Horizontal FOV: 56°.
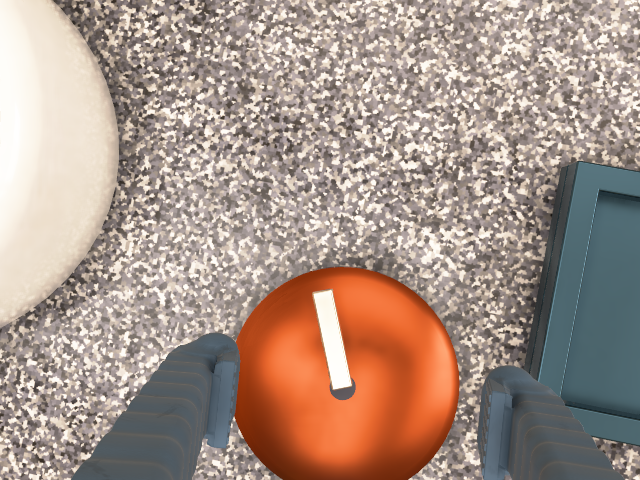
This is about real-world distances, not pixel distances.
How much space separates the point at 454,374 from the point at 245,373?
0.16 meters

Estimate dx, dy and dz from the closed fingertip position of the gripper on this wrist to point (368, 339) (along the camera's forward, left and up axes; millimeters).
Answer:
(167, -19, 2)

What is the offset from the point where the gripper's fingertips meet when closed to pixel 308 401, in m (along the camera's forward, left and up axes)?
(0.167, 0.027, -0.045)

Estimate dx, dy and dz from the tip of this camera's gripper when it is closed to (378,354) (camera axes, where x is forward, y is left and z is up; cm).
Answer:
(16.6, -2.6, -0.9)

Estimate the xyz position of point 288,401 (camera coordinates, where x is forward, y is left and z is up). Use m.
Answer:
(0.463, 0.024, -0.123)

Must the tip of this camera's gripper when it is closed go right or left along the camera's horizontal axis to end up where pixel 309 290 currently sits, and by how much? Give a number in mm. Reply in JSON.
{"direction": "left", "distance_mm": 26}

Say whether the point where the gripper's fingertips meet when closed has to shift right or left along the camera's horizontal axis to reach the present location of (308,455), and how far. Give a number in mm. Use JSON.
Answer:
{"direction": "left", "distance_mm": 27}

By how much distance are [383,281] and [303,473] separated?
160 mm

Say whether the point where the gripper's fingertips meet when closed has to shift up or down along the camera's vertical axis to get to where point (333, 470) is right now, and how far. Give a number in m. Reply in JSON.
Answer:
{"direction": "down", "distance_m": 0.099}

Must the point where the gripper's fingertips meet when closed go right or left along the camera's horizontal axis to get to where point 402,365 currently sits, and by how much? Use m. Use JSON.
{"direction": "right", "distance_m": 0.044}

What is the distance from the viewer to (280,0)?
0.50 meters

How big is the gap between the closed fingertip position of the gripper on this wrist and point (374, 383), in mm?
169

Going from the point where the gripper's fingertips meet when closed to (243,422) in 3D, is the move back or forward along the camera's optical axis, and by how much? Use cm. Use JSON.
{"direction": "forward", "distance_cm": 18.1}

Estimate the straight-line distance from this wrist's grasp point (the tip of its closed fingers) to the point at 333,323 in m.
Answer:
0.16

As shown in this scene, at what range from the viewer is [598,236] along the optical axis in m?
0.47

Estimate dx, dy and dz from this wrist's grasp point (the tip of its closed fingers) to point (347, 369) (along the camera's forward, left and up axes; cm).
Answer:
(15.8, -0.2, -1.9)

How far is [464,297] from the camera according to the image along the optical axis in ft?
1.61

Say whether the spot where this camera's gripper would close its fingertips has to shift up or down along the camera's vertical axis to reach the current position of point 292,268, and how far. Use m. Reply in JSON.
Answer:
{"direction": "up", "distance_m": 0.054}

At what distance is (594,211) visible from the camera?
45.0cm

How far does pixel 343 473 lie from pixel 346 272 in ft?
0.50
